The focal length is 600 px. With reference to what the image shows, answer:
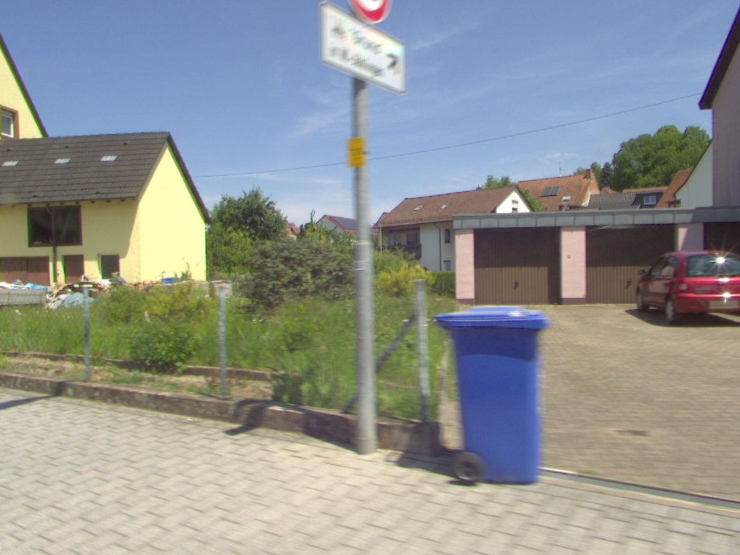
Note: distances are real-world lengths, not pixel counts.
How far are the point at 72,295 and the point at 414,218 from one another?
42594 millimetres

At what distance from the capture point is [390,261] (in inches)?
917

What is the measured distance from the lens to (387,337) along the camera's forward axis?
724 centimetres

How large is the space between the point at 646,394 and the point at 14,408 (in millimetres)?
6553

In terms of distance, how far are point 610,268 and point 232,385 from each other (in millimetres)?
13415

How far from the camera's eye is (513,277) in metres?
17.4

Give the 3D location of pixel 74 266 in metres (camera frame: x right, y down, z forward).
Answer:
(-11.87, -0.42, 24.19)

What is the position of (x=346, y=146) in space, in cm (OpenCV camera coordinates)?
(-17, -92, 437)

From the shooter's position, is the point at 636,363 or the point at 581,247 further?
the point at 581,247

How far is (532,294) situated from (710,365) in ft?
31.9

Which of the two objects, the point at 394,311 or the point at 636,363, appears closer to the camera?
the point at 636,363

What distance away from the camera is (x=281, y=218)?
6793 cm

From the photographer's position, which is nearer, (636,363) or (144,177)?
(636,363)

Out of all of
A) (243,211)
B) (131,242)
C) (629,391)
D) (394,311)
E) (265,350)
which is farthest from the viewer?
(243,211)

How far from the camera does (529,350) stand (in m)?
3.62

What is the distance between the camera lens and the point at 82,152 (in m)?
25.5

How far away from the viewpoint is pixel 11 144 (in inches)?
1048

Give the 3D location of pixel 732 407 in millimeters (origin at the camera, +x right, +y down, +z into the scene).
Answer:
(3416, 1176, 5583)

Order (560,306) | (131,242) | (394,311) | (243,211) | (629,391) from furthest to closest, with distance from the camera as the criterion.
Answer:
(243,211)
(131,242)
(560,306)
(394,311)
(629,391)

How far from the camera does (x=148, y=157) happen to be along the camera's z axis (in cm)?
2465

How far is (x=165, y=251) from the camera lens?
2534 centimetres

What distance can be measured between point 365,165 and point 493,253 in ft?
44.8

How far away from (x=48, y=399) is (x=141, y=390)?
1.26m
